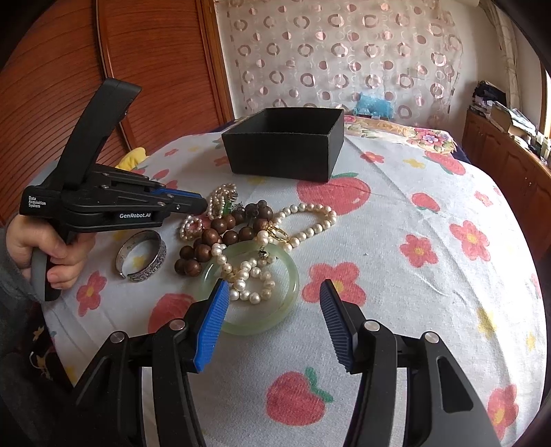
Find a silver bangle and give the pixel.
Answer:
[141, 256]

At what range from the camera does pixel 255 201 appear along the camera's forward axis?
0.22 metres

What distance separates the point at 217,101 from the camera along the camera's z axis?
119.2 cm

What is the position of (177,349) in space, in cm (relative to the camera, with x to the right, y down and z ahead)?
(-3.5, 4.3, 6.3)

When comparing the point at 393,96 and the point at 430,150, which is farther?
the point at 393,96

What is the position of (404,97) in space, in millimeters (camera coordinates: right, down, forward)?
(1191, -1231, 1374)

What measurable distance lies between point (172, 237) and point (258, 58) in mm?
2251

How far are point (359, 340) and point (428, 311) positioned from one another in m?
0.08

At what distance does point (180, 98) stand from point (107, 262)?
1.11 metres

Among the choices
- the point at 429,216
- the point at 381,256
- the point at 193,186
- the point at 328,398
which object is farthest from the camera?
the point at 193,186

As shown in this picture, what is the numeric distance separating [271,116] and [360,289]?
0.953 ft

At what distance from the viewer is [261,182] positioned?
0.798ft

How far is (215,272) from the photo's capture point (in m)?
0.15

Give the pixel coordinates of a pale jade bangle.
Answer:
(282,309)

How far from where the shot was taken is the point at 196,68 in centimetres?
92.4

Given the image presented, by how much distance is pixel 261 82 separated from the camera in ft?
5.92

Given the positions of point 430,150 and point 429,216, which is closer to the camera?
point 429,216

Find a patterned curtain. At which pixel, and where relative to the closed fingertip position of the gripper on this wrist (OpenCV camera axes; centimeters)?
[338,55], offset (57.3, -163.4, 122.8)

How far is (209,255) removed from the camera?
0.501 feet

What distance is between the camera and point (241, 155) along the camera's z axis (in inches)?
9.47
